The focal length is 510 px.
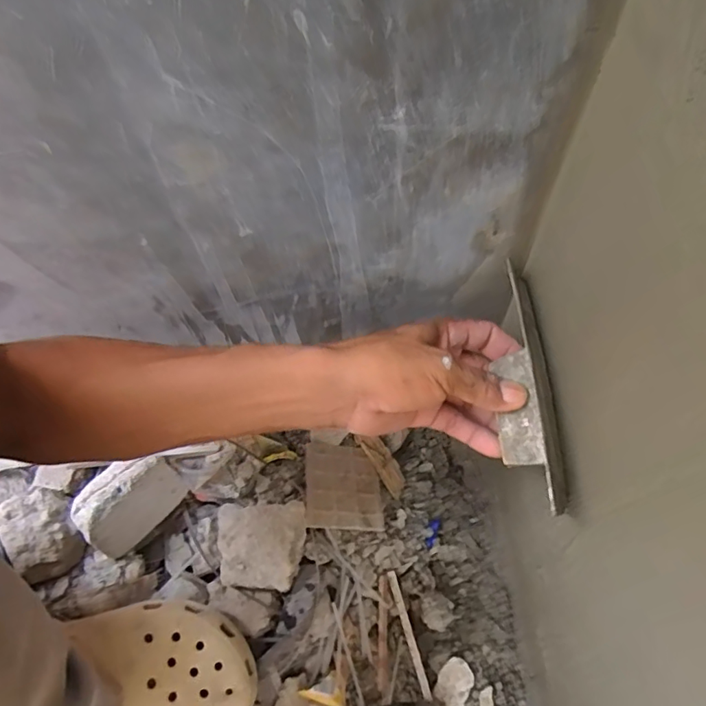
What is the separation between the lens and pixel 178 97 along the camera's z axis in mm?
235

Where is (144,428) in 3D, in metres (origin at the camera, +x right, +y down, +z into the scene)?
(-0.134, 0.049, 0.327)

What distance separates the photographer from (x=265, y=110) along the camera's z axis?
24.6 cm

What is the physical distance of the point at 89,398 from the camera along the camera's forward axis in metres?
0.315

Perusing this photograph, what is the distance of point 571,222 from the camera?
322 millimetres

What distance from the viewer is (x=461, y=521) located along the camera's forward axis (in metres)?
0.594

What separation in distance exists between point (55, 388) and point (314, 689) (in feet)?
1.240

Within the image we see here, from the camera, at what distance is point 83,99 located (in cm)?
22.8

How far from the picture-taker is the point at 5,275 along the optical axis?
12.95 inches

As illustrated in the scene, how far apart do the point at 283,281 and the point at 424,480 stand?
0.360 metres

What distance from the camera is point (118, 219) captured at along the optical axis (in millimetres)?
295

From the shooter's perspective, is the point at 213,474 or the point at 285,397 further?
the point at 213,474

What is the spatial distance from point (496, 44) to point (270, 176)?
128 millimetres

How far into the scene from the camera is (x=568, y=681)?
387 millimetres

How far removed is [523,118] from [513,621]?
49.6 cm

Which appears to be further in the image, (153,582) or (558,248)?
(153,582)

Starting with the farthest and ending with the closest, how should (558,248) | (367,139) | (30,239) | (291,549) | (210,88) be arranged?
(291,549)
(558,248)
(30,239)
(367,139)
(210,88)

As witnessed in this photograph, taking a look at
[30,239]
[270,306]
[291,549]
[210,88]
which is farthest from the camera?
[291,549]

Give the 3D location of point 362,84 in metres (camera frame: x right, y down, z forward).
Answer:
(0.004, -0.125, 0.239)

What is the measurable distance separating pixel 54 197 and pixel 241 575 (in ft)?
1.268

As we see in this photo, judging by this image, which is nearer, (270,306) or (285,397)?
(285,397)

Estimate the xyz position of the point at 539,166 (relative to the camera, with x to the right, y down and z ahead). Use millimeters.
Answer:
(108, -108, 295)

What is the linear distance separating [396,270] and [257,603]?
1.228 feet
